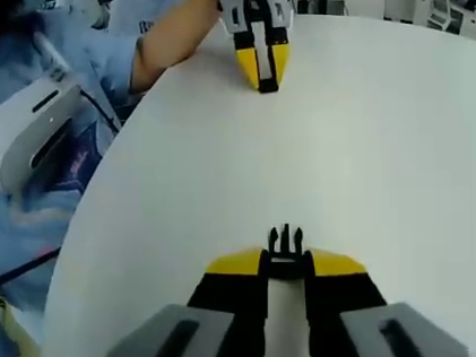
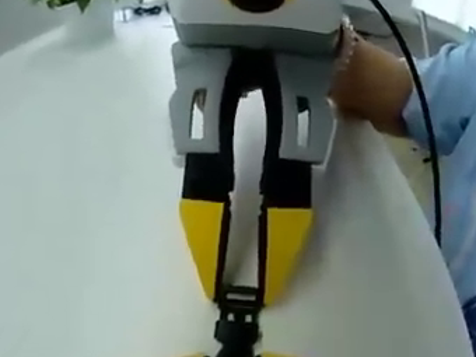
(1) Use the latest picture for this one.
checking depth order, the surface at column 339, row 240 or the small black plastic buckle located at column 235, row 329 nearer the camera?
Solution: The small black plastic buckle located at column 235, row 329
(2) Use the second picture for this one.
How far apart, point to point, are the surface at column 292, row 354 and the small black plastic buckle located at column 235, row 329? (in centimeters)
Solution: About 2.9 cm
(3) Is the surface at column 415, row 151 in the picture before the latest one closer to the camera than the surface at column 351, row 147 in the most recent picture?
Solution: Yes
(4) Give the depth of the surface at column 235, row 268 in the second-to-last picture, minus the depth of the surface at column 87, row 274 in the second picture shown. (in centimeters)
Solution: -4.8 cm
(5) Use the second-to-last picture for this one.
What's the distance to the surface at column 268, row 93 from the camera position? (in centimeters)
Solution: About 25.1 cm
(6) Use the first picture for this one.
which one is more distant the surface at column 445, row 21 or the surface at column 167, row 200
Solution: The surface at column 445, row 21
